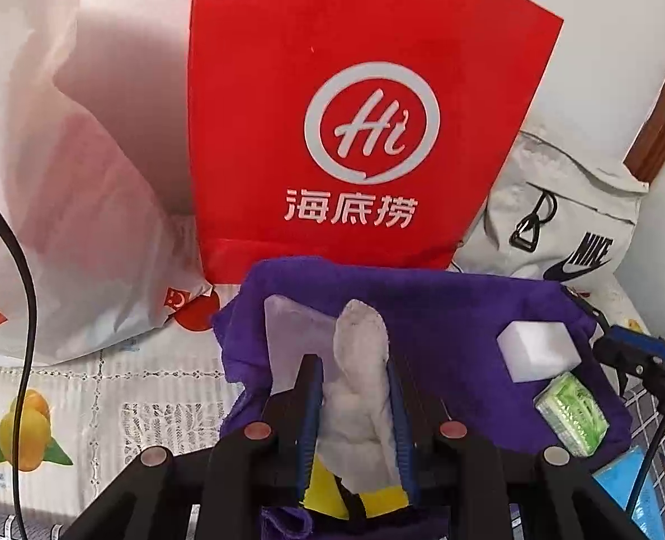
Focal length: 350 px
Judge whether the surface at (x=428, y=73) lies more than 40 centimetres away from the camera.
no

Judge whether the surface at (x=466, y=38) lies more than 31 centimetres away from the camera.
no

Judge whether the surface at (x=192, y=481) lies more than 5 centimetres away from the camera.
yes

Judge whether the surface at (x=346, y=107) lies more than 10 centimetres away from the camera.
yes

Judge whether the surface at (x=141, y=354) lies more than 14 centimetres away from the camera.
yes

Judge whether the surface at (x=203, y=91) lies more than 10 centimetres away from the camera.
yes

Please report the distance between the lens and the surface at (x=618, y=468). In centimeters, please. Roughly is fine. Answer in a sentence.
It's about 16 centimetres away.

